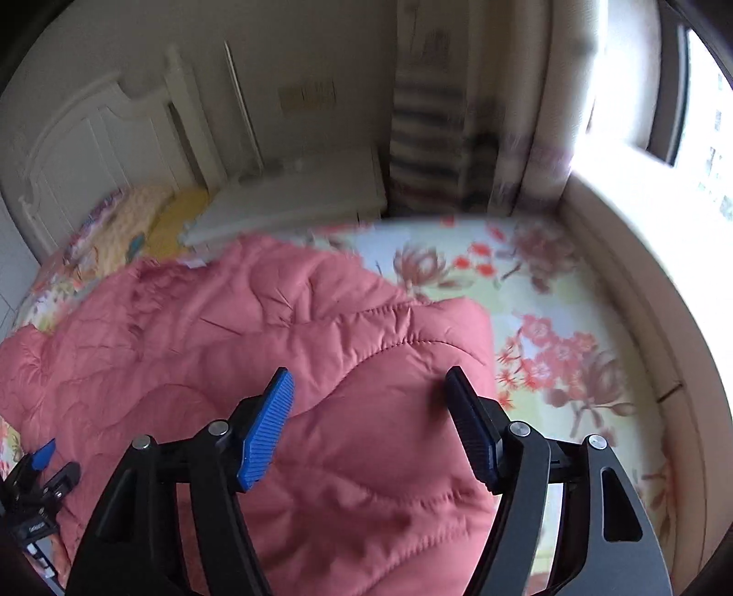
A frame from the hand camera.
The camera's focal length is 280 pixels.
Tell which is farther away: the surface at [261, 300] or the surface at [393, 128]. Reply in plain English.
Answer:
Given the surface at [261, 300] and the surface at [393, 128], the farther one from the lens is the surface at [393, 128].
camera to the surface at [222, 467] distance pls
[mm] Reply in plain English.
Answer:
The image puts the surface at [222, 467] at a depth of 57 millimetres.
What depth does the camera see the surface at [388, 231] at? [mm] Reply in plain English.
Answer:
The estimated depth of the surface at [388, 231] from the camera is 287 millimetres.
Which is the more distant of the surface at [386, 467] and the surface at [193, 343]? Reply in plain English.
Answer:
As for the surface at [386, 467] and the surface at [193, 343], the farther away is the surface at [193, 343].
how far between the surface at [222, 467] and the surface at [388, 231]
[mm] Reply in plain English.
Answer:
distance from the surface at [222, 467] to the surface at [388, 231] is roughly 264 millimetres
distance camera the surface at [523, 215]
[mm] Reply in plain English.
Answer:
The surface at [523, 215] appears at a camera distance of 285 millimetres.
How far is it from the surface at [193, 343] over to the surface at [393, 128]? [mm] Reply in plain English.
Answer:
A string stretched from the surface at [193, 343] to the surface at [393, 128] would measure 642 millimetres.
What's the distance between the surface at [261, 300] and the surface at [523, 215]? [mm] Reply in plain English.
Answer:
Measured in 3D, the distance from the surface at [261, 300] to the surface at [523, 215] is 292 millimetres.
